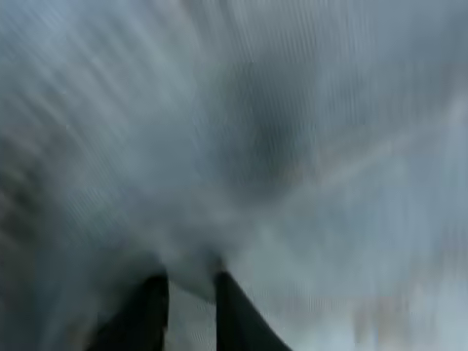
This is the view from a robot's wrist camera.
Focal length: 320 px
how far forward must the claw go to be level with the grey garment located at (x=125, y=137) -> 1.1 cm.
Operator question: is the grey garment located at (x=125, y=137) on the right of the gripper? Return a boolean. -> False
